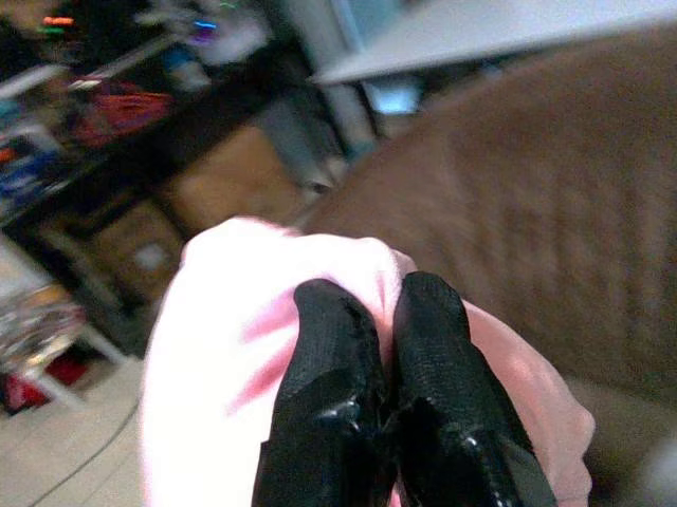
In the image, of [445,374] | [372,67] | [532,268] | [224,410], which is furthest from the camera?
[372,67]

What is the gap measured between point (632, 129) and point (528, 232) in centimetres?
14.0

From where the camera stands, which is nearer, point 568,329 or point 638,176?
point 638,176

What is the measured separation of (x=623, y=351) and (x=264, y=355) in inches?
20.01

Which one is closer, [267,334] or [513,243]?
[267,334]

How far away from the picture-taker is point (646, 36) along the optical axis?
44.8 centimetres

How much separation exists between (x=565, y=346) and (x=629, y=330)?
0.081 metres

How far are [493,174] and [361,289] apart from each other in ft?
1.487

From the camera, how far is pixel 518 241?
0.500m

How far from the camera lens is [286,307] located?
0.108 metres

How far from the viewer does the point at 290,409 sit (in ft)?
0.207

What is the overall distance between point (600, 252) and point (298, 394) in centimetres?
47.8

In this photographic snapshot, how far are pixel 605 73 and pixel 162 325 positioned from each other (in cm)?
48.9

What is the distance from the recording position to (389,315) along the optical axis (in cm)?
8.6

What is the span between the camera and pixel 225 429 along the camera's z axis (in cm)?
10.9

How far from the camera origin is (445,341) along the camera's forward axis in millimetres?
71

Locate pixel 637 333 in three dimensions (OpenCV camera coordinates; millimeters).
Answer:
(317, 88, 460)

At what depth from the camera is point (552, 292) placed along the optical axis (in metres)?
0.499

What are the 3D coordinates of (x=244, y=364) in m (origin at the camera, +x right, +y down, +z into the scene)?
(-0.025, 0.030, 0.111)

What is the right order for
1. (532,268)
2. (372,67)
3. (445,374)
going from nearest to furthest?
(445,374) → (532,268) → (372,67)

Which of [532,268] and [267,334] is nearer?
[267,334]

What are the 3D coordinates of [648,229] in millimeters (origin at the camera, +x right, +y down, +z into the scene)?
(299, -21, 418)

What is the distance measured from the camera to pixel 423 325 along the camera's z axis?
0.245 feet
